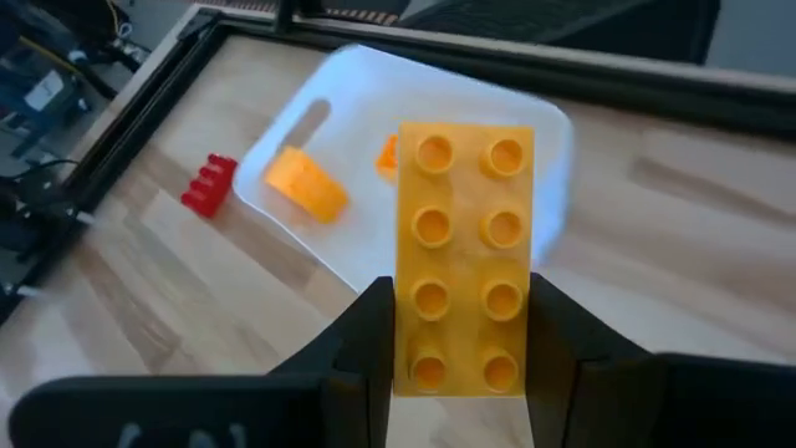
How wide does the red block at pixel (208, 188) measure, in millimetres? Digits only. 34
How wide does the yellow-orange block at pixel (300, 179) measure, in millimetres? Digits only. 31
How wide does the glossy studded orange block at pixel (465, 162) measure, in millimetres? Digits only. 30
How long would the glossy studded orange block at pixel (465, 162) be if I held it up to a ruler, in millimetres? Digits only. 61
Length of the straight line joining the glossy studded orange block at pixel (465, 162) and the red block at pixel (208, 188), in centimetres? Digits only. 37.6
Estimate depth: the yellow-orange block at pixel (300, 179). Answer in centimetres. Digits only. 29.0
